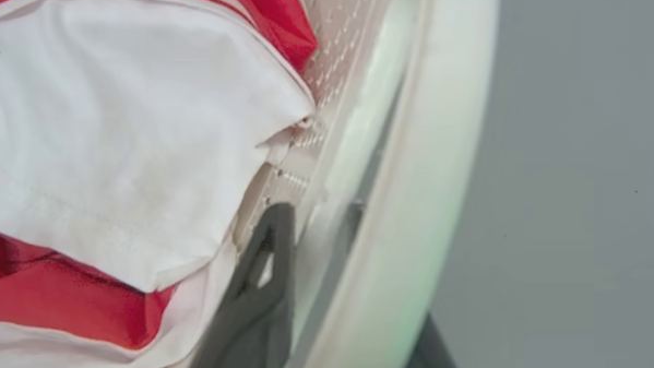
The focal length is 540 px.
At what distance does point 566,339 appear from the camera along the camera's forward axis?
32.7 centimetres

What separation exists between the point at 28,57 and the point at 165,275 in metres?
0.095

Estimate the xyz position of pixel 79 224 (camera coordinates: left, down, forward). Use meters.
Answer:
(0.092, 0.015, 0.196)

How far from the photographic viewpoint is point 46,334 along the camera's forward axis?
7.64 inches

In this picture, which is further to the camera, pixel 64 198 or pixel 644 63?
pixel 644 63

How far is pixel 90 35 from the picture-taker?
0.650 ft

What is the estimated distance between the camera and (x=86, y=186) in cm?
19.5

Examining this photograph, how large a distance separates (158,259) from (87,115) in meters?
0.060

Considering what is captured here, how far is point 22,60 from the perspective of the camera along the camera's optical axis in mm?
193

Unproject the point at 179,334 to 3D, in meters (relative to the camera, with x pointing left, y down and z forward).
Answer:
(0.056, 0.057, 0.199)

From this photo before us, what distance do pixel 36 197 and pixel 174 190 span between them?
1.93 inches

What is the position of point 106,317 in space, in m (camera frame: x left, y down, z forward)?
(0.083, 0.050, 0.199)

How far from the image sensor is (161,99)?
0.667 feet

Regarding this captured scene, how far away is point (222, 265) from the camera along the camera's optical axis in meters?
0.209

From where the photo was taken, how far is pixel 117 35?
0.200 metres

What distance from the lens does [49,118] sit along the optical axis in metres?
0.193

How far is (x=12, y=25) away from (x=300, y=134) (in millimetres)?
115

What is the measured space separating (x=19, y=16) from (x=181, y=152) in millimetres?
78

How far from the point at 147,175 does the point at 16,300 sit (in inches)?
2.62
